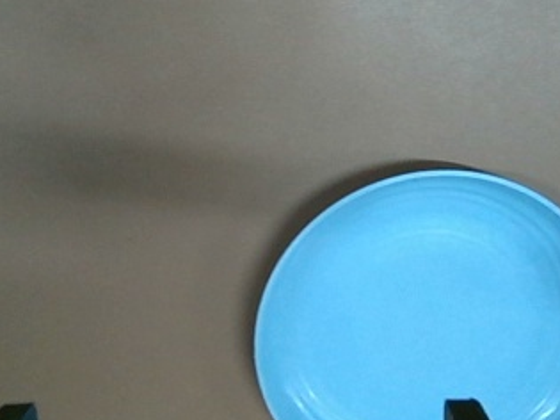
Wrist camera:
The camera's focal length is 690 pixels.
what is distance of the blue plate located at x=436, y=337 to the camera
A rough figure will do. Answer: ~16 in
Checking: how far is the surface at x=486, y=200 from my camera right now? A rough figure will do. Answer: ~15 in
depth of the surface at x=319, y=91
A rough figure will do. Answer: ~14 in
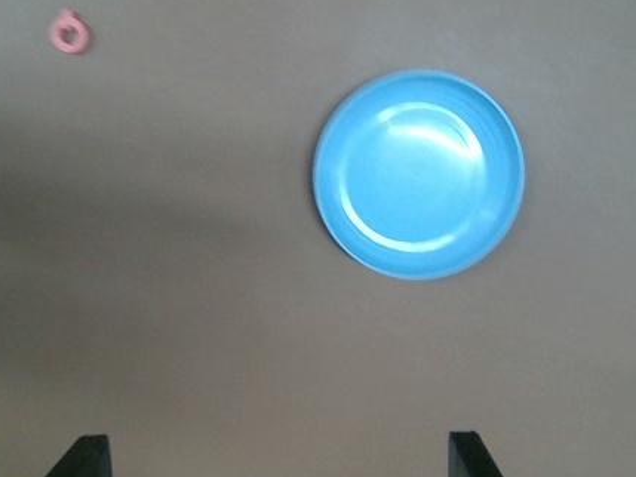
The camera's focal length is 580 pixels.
what is distance of the surface at x=82, y=259 to the camera
A rough figure will do. Answer: ~23 in
Checking: how far is the blue plate located at x=418, y=174 from my camera right now? A rough figure will do. Answer: ~22 in
depth of the surface at x=177, y=274
A rough figure will do. Answer: ~23 in
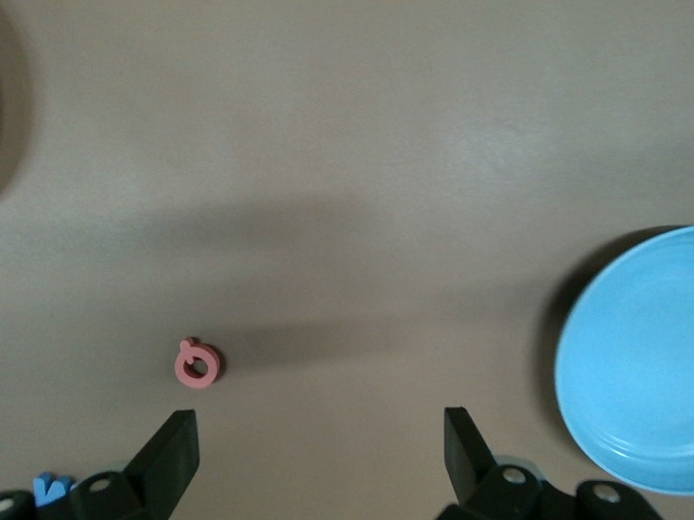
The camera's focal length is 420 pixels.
what is distance of the blue plate located at x=641, y=369 to the camera
A rough figure will do. Answer: ~12 in
Checking: how far is the surface at x=161, y=120 from my camera right now? A rough figure will do. Answer: ~12 in
depth of the surface at x=233, y=48
A rough figure will do. Answer: ~11 in
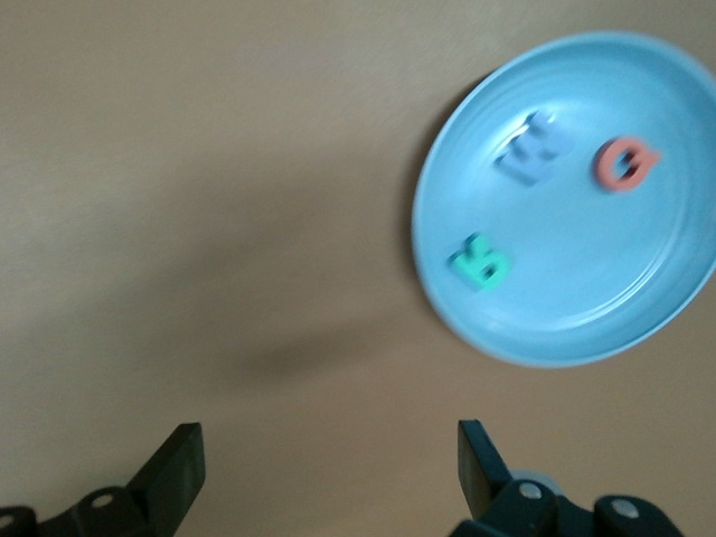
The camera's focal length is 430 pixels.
what is distance of the blue plate located at x=671, y=302 to the camera
A rough figure will do. Answer: ~11 in
Checking: how far is the surface at x=687, y=383 from my camera right now? A rough figure will do. Answer: ~13 in
depth of the surface at x=442, y=413
A rough figure will do. Answer: ~13 in
